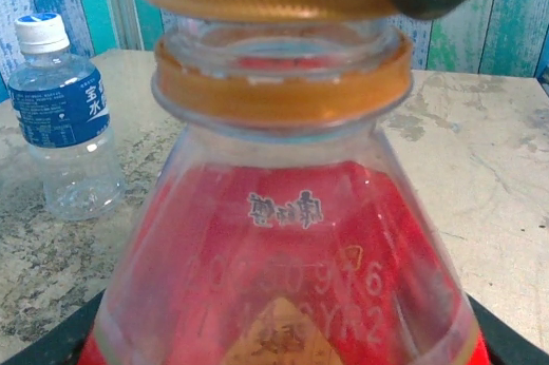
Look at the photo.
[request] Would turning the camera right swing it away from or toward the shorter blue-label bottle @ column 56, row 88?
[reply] away from
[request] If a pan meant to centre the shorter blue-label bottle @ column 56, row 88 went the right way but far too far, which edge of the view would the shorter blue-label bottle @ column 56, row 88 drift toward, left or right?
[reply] right
